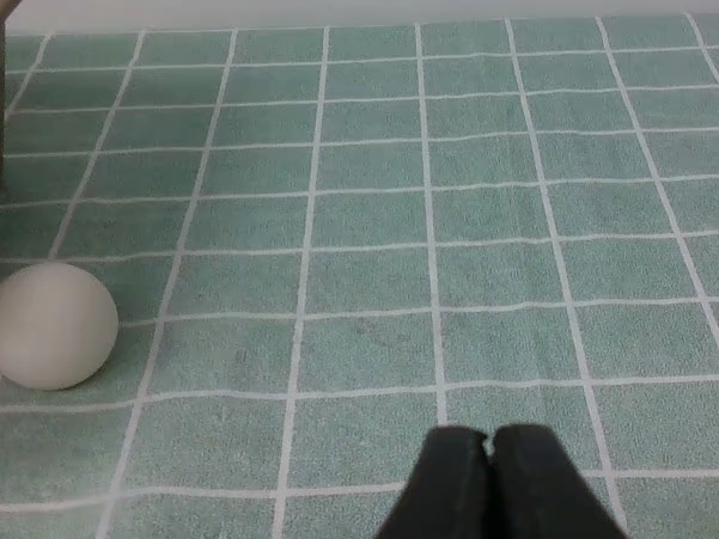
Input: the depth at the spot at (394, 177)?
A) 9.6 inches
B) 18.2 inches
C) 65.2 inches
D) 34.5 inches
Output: B
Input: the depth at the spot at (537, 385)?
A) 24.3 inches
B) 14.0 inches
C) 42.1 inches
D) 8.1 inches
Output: B
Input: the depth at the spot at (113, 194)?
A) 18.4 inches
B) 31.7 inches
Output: A
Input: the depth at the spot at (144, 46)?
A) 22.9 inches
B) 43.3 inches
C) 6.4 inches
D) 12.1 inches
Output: A
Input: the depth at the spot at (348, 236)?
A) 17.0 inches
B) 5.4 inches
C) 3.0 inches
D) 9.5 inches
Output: A
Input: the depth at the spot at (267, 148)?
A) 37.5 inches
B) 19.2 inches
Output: B
